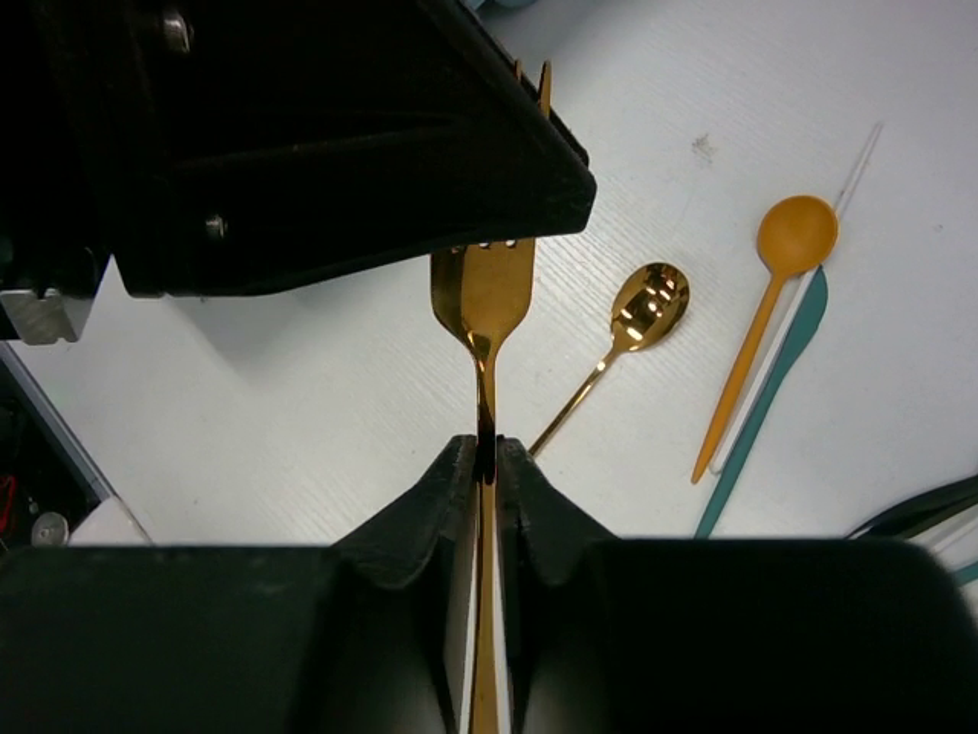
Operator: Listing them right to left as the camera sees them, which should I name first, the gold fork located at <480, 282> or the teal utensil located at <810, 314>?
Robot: the teal utensil
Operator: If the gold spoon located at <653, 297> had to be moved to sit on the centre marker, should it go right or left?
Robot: left
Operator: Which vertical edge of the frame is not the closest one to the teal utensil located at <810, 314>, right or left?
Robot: left
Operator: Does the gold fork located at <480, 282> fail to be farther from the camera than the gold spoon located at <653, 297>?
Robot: yes
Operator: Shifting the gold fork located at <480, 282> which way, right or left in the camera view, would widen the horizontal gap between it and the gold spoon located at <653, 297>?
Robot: left
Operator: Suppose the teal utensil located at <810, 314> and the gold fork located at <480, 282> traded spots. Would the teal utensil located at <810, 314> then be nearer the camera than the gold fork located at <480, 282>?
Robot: yes
